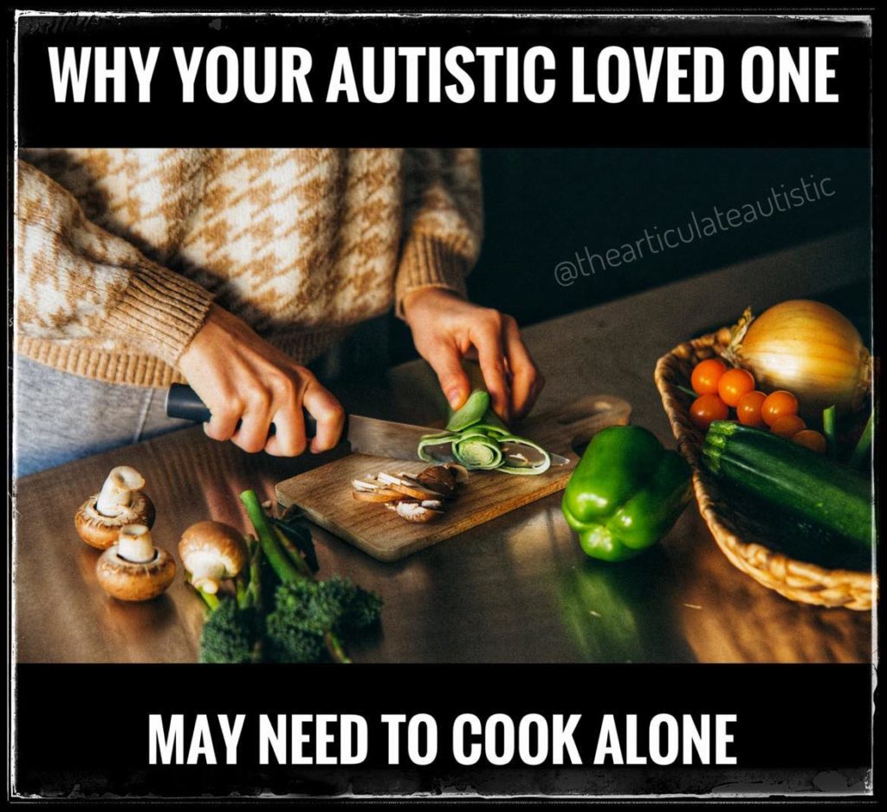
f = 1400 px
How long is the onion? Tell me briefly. That's around 0.110 m.
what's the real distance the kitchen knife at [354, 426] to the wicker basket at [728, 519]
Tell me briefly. About 0.304 m.
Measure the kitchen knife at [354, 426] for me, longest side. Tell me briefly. About 0.323 m, I think.
